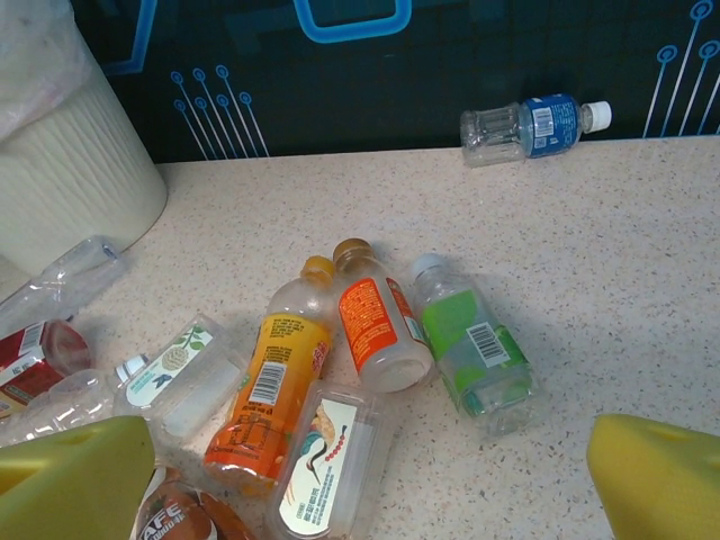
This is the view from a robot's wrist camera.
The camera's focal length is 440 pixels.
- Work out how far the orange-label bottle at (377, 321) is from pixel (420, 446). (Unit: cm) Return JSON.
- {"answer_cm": 9.7}
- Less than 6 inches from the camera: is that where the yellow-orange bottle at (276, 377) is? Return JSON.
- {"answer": false}
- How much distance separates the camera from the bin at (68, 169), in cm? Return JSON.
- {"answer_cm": 46.4}
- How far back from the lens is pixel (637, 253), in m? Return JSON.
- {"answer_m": 0.397}
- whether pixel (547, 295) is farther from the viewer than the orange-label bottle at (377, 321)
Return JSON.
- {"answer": true}
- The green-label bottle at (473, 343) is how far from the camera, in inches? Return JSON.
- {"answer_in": 12.1}
